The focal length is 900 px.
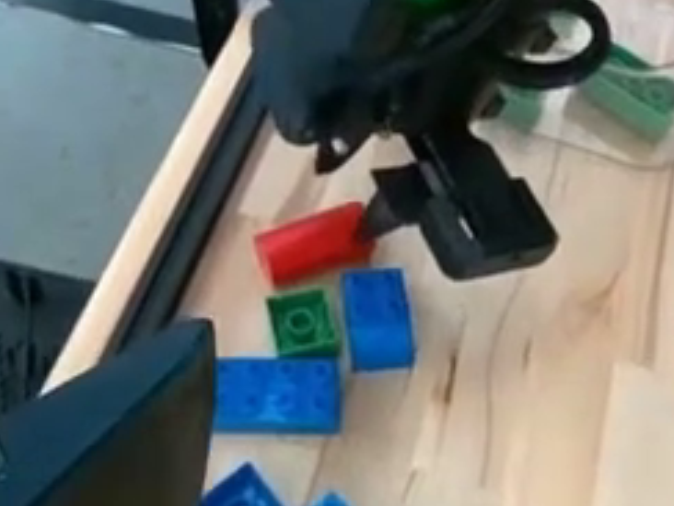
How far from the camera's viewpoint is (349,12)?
27.3 centimetres

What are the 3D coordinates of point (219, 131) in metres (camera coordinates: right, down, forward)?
(-0.067, -0.071, 0.518)

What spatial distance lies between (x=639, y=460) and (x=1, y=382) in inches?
20.03

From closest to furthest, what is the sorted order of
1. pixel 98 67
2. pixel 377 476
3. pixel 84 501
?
pixel 84 501 < pixel 377 476 < pixel 98 67

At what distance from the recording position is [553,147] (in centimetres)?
53.4

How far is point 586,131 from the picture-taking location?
1.768 ft

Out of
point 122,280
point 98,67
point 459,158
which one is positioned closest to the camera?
point 459,158

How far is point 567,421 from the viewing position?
0.45 metres

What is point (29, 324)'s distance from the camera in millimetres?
756

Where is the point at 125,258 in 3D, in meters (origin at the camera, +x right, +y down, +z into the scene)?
(-0.112, 0.002, 0.482)

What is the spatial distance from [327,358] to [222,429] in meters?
0.06

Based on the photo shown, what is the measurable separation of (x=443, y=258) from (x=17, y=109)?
1.41m

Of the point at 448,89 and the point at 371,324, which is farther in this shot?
the point at 371,324

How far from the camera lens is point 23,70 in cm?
164.7

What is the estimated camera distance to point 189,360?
3.65 inches

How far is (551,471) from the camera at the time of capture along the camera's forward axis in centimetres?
43.6

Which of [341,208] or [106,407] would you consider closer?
[106,407]

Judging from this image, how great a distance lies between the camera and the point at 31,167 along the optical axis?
5.064ft

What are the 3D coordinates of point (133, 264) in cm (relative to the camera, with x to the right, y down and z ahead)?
(-10.6, 0.5, 47.7)

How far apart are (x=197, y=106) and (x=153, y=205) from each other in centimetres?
7.7

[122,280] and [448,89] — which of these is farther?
[122,280]

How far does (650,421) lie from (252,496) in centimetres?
20.1

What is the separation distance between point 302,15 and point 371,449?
0.23 m
